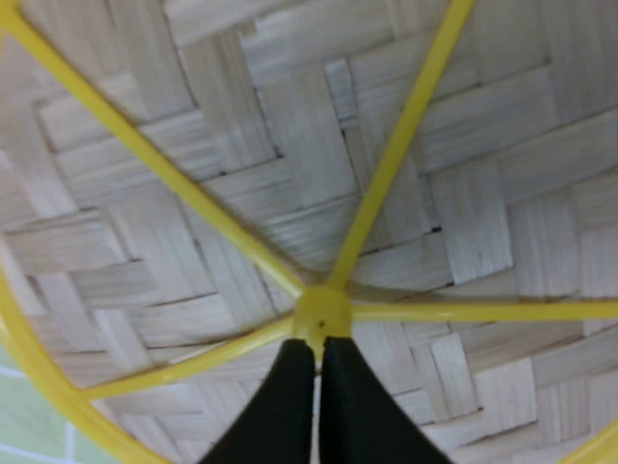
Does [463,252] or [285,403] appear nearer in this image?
[285,403]

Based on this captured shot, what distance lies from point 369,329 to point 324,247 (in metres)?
0.028

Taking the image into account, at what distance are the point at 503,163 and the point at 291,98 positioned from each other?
53 millimetres

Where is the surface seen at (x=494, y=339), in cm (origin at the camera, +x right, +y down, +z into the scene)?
(5.2, 3.0, 16.4)

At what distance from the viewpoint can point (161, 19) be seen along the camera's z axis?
0.432ft

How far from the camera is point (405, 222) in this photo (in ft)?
0.493

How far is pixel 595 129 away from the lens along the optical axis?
13.6 centimetres

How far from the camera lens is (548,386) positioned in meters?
0.172

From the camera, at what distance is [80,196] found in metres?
0.156

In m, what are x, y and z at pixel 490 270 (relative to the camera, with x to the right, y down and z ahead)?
(0.048, 0.010, 0.155)

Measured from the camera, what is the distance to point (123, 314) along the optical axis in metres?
0.173

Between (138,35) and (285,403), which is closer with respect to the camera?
(285,403)

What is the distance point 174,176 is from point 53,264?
0.175 feet

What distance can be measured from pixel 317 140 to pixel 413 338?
64 mm

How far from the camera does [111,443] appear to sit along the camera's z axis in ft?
0.679

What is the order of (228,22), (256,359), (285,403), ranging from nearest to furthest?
(285,403)
(228,22)
(256,359)

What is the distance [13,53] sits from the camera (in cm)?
14.5

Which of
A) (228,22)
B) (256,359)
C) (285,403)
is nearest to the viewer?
(285,403)

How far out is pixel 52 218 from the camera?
0.533 feet

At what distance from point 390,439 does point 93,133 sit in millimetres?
109

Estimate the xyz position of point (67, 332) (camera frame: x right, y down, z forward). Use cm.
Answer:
(-7.8, 3.2, 18.7)

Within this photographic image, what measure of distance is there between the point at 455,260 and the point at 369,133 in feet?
0.139

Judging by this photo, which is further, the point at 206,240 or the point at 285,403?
the point at 206,240
